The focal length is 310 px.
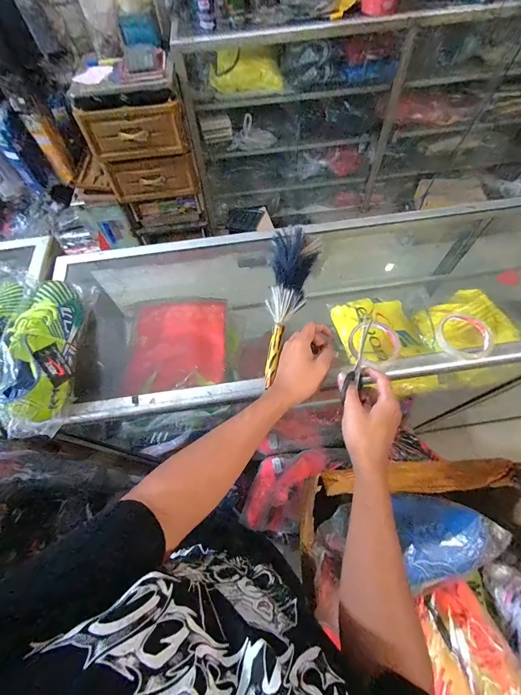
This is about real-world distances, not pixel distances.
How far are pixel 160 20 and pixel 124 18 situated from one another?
16.0cm

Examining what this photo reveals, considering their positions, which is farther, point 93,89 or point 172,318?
point 93,89

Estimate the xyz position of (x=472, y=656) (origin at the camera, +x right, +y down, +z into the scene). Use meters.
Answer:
(0.362, 0.526, 0.526)

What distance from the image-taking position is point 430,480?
0.689 meters

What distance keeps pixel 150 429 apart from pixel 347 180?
181.0 cm

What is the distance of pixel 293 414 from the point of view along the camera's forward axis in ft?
4.081

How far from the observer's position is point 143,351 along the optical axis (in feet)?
2.342

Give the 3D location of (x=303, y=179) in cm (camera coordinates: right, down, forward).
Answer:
(25.3, -97.7, 179.3)

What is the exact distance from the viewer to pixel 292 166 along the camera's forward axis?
67.40 inches

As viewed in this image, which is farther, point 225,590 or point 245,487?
point 245,487

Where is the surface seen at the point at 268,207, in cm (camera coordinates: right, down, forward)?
(4.9, -85.2, 187.4)

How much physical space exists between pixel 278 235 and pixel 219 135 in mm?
1257

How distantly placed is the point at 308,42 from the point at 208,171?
68.0 centimetres

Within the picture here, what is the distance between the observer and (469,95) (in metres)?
1.503

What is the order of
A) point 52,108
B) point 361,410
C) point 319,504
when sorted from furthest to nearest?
point 52,108 > point 319,504 > point 361,410

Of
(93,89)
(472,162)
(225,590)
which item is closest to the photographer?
(225,590)

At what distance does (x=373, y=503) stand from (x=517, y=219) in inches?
44.65

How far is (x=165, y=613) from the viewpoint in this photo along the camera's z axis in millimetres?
251

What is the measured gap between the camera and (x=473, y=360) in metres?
0.537

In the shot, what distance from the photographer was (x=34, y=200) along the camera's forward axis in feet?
5.790

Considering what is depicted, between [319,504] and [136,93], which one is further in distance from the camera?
[136,93]

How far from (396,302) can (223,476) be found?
2.164 ft

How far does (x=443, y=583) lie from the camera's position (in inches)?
21.94
